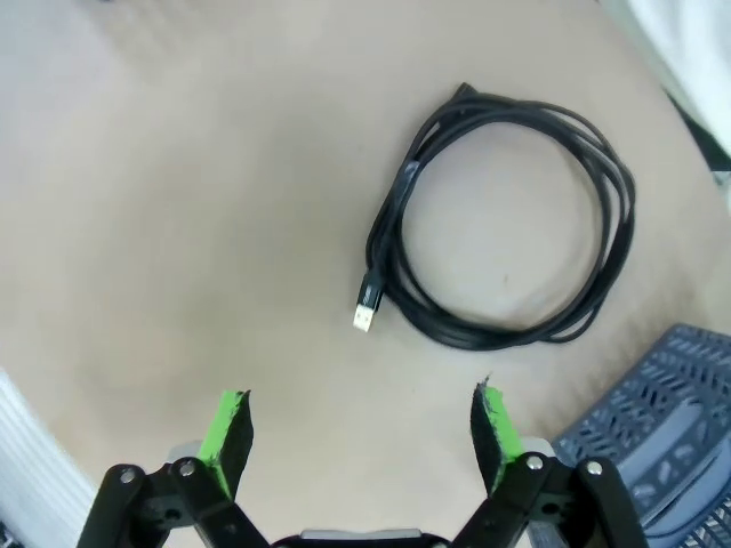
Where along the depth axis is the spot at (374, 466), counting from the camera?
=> About 28.7 cm.
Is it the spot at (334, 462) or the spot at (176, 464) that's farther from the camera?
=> The spot at (334, 462).
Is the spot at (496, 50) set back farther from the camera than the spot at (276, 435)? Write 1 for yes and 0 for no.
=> 0
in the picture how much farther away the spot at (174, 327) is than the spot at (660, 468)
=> About 9.4 cm.
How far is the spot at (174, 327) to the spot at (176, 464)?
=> About 20.3 cm.
